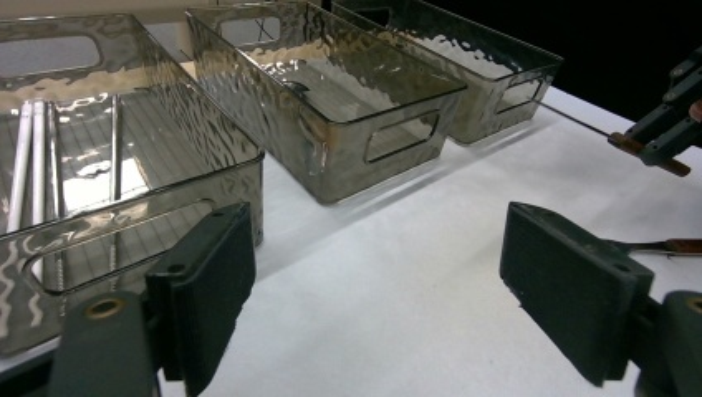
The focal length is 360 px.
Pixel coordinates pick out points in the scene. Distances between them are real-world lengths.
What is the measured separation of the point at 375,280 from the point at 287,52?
1.172ft

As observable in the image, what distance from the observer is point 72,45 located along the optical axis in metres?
0.346

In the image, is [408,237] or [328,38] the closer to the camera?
[408,237]

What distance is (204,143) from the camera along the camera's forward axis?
0.934ft

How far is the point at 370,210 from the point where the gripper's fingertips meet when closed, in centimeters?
17.9

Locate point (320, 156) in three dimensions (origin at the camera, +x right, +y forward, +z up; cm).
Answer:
(-2.1, 26.1, 3.0)

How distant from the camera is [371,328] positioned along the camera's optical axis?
214 mm

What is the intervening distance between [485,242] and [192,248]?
25.3cm

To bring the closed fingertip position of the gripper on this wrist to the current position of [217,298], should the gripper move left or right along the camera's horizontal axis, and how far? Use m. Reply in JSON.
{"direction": "left", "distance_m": 0.038}

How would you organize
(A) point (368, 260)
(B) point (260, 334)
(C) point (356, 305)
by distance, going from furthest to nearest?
(A) point (368, 260) → (C) point (356, 305) → (B) point (260, 334)

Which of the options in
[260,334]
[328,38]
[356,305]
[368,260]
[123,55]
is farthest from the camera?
[328,38]

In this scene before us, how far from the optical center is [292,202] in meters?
0.286

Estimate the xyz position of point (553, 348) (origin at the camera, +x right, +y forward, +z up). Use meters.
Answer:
(0.127, 0.220, -0.093)

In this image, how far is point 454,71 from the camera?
35.8 centimetres

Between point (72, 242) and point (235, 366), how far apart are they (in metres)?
0.098

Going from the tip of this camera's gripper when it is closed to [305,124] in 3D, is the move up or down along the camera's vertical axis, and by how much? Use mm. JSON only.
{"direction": "up", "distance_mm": 60}

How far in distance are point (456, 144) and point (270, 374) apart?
0.296 m

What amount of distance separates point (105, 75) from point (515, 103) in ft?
1.426

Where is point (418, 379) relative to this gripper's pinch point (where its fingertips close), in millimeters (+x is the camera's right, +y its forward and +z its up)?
(27, 83, -93)

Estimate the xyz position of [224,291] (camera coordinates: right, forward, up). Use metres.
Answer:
(-0.027, 0.077, -0.020)

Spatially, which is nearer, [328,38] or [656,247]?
[656,247]

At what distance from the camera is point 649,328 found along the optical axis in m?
0.061

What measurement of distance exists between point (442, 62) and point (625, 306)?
13.54 inches

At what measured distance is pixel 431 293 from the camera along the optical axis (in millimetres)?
239

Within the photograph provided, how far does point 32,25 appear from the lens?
30.1 centimetres

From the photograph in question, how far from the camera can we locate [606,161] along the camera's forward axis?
0.405 metres

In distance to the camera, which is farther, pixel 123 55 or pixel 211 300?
pixel 123 55
